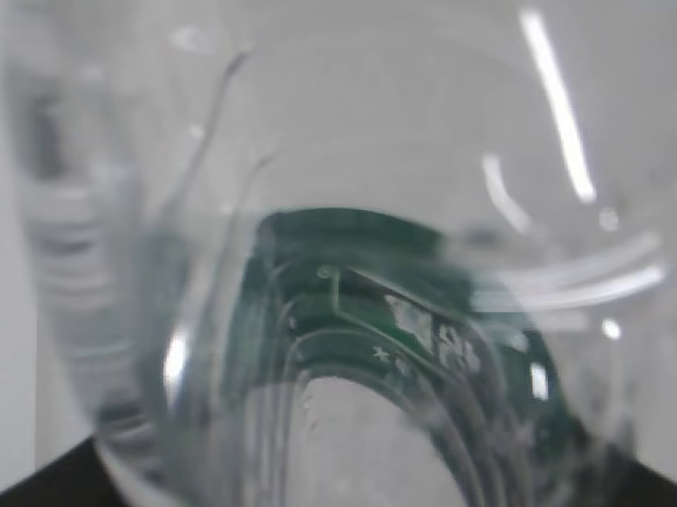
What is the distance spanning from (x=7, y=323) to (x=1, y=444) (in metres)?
0.082

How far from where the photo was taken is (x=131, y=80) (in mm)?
342

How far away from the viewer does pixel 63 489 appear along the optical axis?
0.229ft

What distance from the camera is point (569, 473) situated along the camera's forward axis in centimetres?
7.3

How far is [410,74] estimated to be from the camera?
33.8cm

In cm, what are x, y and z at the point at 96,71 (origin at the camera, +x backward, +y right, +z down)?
(-34.1, -14.3, -10.8)

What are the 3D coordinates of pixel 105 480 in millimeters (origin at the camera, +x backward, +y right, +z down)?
(-72, -29, 28)

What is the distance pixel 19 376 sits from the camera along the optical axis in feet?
1.389

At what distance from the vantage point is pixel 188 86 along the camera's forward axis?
34.1 centimetres

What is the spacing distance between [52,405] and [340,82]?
1.060ft

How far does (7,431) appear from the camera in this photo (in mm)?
400

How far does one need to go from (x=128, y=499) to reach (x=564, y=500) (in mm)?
52

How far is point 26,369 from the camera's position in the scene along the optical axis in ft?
1.421

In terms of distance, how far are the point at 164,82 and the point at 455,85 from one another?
0.172 m

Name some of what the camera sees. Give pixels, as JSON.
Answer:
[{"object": "dark green label", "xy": [349, 279]}]
